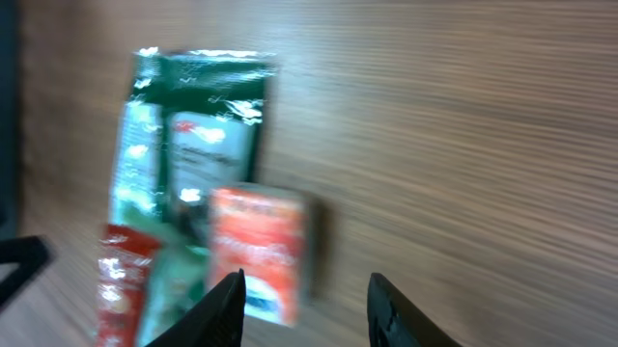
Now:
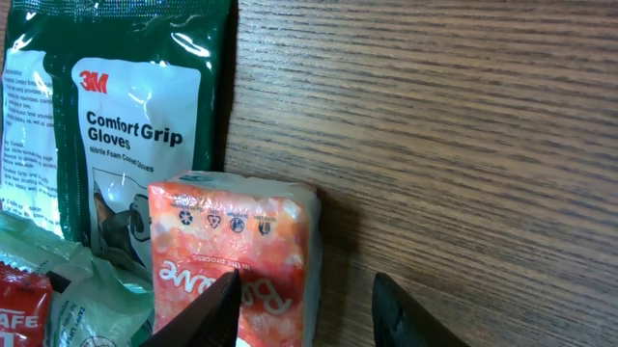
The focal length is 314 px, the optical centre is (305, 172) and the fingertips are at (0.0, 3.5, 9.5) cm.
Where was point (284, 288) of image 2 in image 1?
[290, 250]
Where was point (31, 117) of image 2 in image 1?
[141, 145]
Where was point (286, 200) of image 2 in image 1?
[295, 200]
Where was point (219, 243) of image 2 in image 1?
[254, 222]
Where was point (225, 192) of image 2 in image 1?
[259, 194]
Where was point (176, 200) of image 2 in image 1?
[230, 197]
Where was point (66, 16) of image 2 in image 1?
[167, 86]
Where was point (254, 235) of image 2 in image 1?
[274, 218]
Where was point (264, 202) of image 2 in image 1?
[280, 200]
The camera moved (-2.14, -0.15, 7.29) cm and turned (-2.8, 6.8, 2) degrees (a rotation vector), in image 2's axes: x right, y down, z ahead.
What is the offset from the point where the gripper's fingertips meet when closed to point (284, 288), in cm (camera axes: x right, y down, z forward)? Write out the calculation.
Match in image 1: (290, 250)
Lens distortion: small
Corrected for the turn = (290, 250) rotated by (2.8, -6.8, -2) degrees = (255, 236)
Disparity in y = 236 − 288 = -52 px
Pixels from centre = 236 − 172 = 64 px
Depth = (focal length × move down − pixels from centre × move ahead) / disparity = (314 × (-0.15) − 64 × 7.29) / (-52) = (-47.1 − 466.56) / (-52) = -513.66 / (-52) = 9.9 cm
Right of the camera = (x − centre x) × depth / focal length = (284 − 305) × 9.9 / 314 = -0.7 cm
Down from the camera = (y − centre y) × depth / focal length = (288 − 172) × 9.9 / 314 = 3.7 cm
From the fingertips = (right, down, depth) − fingertips = (-0.7, 3.7, 9.9) − (0.0, 3.5, 9.5) = (-0.7, 0.2, 0.4) cm
Between the fingers? yes
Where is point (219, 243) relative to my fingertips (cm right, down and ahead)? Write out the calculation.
Match in image 1: (254, 222)
Lens distortion: small
Corrected for the turn = (254, 222) rotated by (2.8, -6.8, -2) degrees = (217, 210)
Disparity in y = 210 − 243 = -33 px
Pixels from centre = 210 − 172 = 38 px
Depth = (focal length × move down − pixels from centre × move ahead) / disparity = (314 × (-0.15) − 38 × 7.29) / (-33) = (-47.1 − 277.02) / (-33) = -324.12 / (-33) = 9.8 cm
Right of the camera = (x − centre x) × depth / focal length = (219 − 305) × 9.8 / 314 = -2.7 cm
Down from the camera = (y − centre y) × depth / focal length = (243 − 172) × 9.8 / 314 = 2.2 cm
From the fingertips = (right, down, depth) − fingertips = (-2.7, 2.2, 9.8) − (0.0, 3.5, 9.5) = (-2.7, -1.3, 0.3) cm
Between the fingers? maybe
